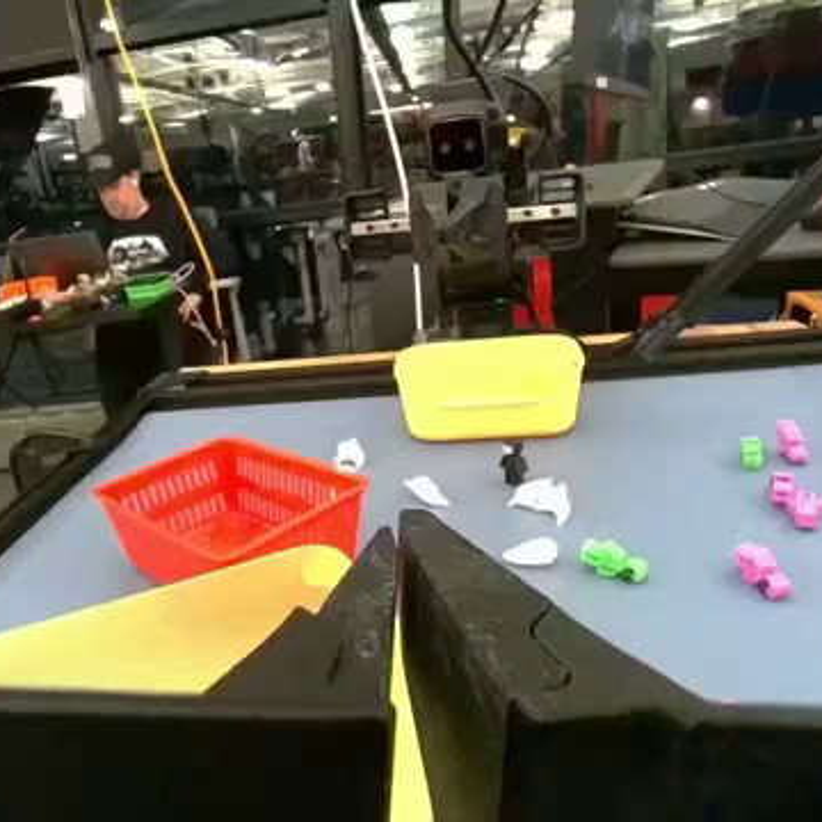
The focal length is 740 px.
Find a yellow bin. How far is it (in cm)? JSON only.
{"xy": [508, 377], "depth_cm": 66.7}
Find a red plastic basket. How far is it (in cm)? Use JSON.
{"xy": [238, 501], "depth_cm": 54.2}
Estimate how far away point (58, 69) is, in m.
3.41
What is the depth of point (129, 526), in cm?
45.4
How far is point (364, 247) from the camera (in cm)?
61.7
